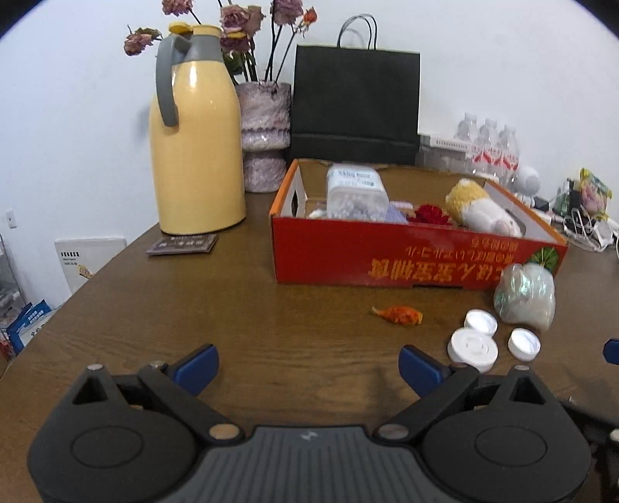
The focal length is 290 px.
Is the plush toy at (480, 208) or the red cardboard box at (387, 259) the nearer one? Answer in a sentence.
Answer: The red cardboard box is in front.
Is the point at (271, 285) or the black paper bag at (356, 104) the nearer one? Answer in a sentence.
Answer: The point at (271, 285) is in front.
Is the yellow thermos jug at (194, 135) or the orange candy at (399, 315) the nearer one? Answer in a sentence.
Answer: The orange candy is in front.
